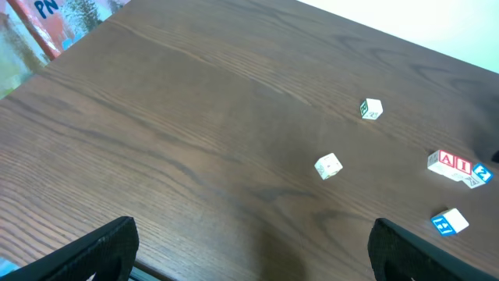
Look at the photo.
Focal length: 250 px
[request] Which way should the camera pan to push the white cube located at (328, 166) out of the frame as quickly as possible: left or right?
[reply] Left
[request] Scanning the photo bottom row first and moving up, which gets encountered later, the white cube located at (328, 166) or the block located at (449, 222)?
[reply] The white cube
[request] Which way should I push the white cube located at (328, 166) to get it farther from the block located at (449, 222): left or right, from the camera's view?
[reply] Left
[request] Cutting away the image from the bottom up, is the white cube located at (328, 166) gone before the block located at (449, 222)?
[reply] No
